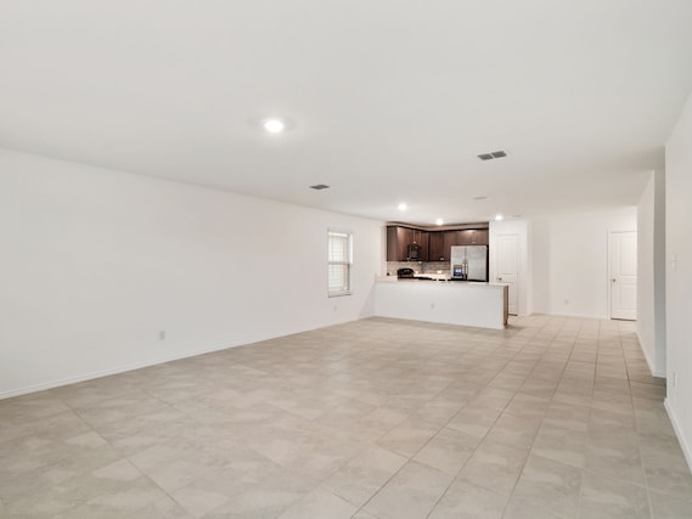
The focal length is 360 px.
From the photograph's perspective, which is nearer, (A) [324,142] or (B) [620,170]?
(A) [324,142]

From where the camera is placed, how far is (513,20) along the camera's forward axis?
65.9 inches

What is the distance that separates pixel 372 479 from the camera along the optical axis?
7.29 ft

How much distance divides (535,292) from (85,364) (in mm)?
9518

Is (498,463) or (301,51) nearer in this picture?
(301,51)

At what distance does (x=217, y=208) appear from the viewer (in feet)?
17.5

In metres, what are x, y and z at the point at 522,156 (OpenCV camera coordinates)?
(1.76, -1.04, 3.73)

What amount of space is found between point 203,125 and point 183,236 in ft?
7.99

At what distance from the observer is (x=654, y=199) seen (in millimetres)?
4439

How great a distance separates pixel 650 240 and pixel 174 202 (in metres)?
6.25

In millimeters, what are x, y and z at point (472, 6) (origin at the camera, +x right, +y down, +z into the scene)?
(537, -1080, 1578)

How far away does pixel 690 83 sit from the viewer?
229 cm

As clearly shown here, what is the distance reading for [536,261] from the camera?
9509 mm

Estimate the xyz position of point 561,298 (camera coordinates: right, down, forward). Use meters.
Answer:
(5.31, 0.96, 9.26)

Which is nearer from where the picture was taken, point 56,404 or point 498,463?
point 498,463

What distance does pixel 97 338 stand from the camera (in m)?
4.07

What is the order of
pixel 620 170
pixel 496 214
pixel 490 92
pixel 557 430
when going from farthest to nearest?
pixel 496 214 → pixel 620 170 → pixel 557 430 → pixel 490 92

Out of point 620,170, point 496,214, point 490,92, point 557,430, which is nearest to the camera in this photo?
point 490,92

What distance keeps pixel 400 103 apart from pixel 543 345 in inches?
198

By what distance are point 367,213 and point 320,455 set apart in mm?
5836

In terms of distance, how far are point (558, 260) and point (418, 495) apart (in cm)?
879

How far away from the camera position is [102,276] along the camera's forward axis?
13.5 feet

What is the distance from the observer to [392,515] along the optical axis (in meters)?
1.90
